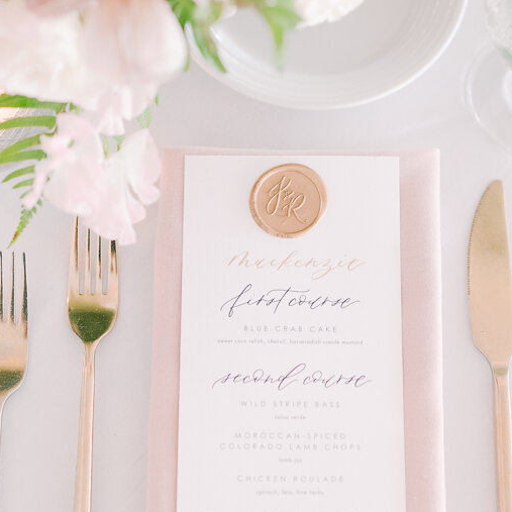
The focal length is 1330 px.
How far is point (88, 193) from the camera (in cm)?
50.6
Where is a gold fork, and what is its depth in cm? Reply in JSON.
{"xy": [89, 329], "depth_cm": 62.3}
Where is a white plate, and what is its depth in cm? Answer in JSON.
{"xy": [360, 33], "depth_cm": 65.8}
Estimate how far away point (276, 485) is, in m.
0.59
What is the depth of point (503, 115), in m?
0.68
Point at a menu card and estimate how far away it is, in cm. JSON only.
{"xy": [290, 418], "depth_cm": 60.1}
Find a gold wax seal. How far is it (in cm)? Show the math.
Position in the image: (288, 200)
Edge pixels: (256, 221), (320, 180)
Apparent span = √((320 − 256)² + (221 − 180)²) = 76 px
True span ≈ 3.7 cm
Depth = focal length × true span ÷ apparent span = 1330 × 3.7 ÷ 76 = 64.8 cm
